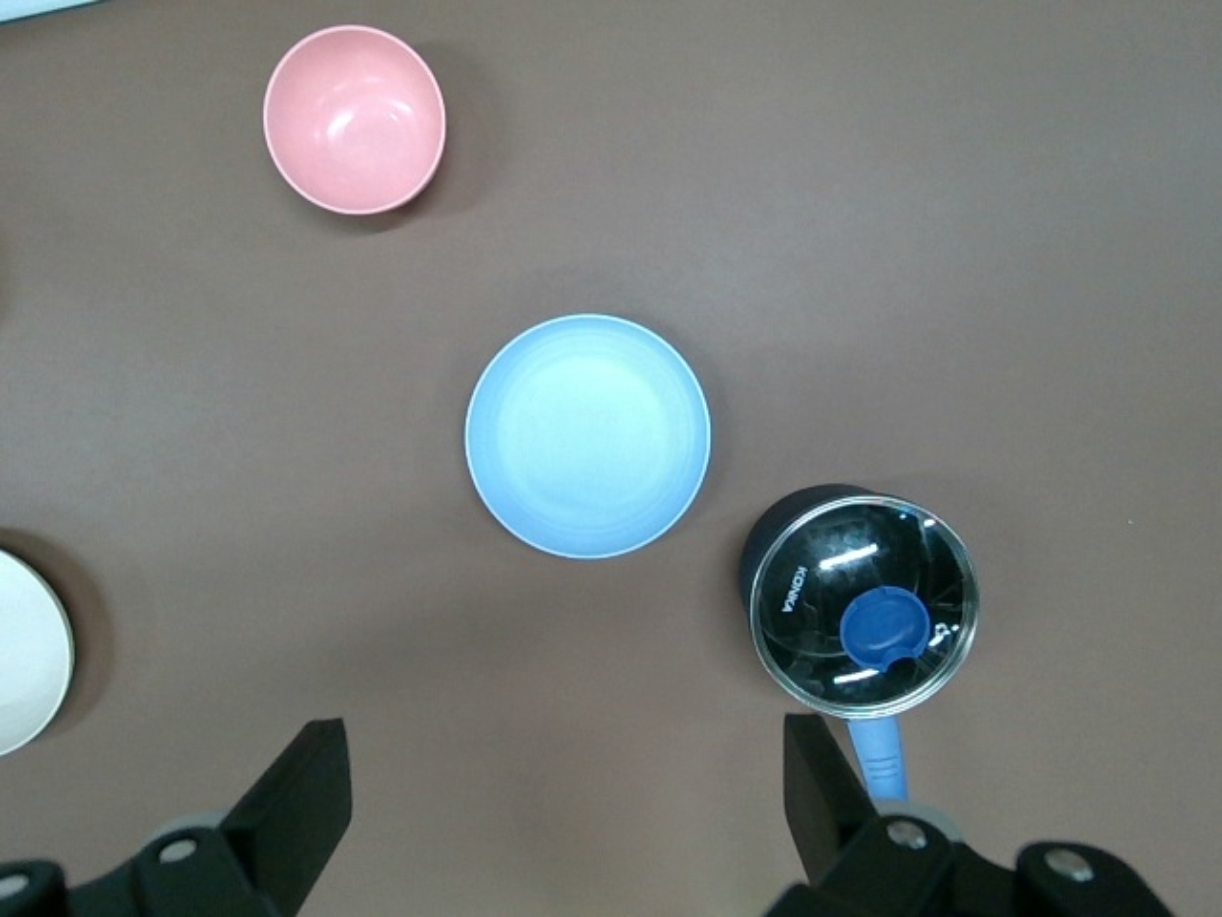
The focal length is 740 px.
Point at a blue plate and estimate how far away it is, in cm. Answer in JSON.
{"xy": [590, 436], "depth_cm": 61.9}
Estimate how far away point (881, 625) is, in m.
0.544
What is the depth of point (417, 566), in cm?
63.7
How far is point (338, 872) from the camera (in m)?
0.667
